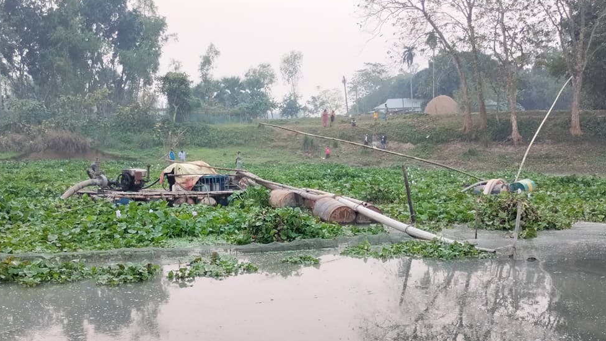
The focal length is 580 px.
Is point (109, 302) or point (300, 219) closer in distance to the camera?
point (109, 302)

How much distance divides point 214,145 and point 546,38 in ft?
69.8

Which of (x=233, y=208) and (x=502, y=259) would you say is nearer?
(x=502, y=259)

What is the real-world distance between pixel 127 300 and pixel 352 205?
18.1ft

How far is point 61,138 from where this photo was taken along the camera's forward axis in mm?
35892

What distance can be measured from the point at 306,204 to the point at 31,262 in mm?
6540

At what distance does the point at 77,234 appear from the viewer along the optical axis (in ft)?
30.7

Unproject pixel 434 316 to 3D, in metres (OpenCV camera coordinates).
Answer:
(1.24, 1.38, 5.54)

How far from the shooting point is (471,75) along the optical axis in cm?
5165

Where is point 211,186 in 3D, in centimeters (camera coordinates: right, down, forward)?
(-234, 42, 1494)

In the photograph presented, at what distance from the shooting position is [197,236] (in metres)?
9.77

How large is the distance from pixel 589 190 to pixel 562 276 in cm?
1018

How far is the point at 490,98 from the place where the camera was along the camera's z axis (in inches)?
2202

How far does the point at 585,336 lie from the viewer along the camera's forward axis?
499cm

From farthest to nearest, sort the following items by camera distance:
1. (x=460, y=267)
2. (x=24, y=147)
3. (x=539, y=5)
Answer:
(x=24, y=147) > (x=539, y=5) > (x=460, y=267)

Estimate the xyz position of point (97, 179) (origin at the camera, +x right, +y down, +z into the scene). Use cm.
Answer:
(-522, 23, 1479)

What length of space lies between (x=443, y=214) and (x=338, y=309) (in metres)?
6.35

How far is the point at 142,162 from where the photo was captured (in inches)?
1331

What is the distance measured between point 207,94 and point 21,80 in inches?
681

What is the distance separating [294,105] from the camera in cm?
6263

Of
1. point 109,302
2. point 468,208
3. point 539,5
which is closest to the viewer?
point 109,302

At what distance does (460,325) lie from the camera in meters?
5.27

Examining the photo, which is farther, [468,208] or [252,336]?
[468,208]
